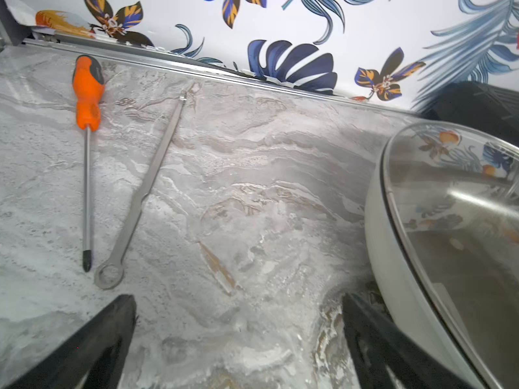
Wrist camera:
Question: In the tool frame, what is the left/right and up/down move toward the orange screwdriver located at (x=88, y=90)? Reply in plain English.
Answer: Shift 0.175 metres left and 0.065 metres up.

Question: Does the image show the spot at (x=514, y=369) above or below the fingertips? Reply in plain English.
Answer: The spot at (x=514, y=369) appears below the fingertips in the image.

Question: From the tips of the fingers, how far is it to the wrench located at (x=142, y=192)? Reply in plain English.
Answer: The gap is 0.161 metres.

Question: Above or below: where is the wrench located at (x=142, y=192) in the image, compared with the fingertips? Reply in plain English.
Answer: In the image, the wrench located at (x=142, y=192) is above the fingertips.

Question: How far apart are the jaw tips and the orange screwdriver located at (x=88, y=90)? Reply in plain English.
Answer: 0.279 metres from the fingertips.

